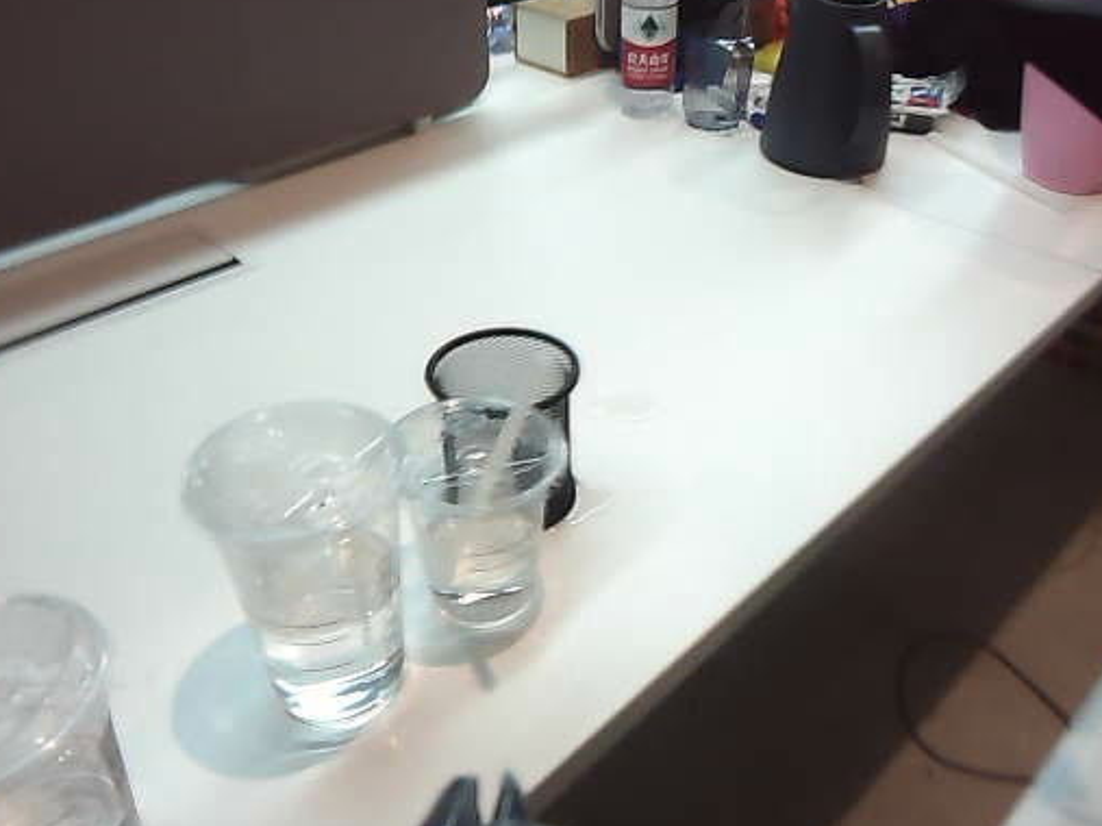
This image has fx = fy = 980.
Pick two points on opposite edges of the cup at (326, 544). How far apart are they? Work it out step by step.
Physical span ≈ 15.9 cm
Endpoints: (260, 409), (397, 688)
Span in pixels = √((397 − 260)² + (688 − 409)²) = 311 px
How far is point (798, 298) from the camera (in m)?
0.854
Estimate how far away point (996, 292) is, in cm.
86.5
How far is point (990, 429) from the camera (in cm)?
191.0
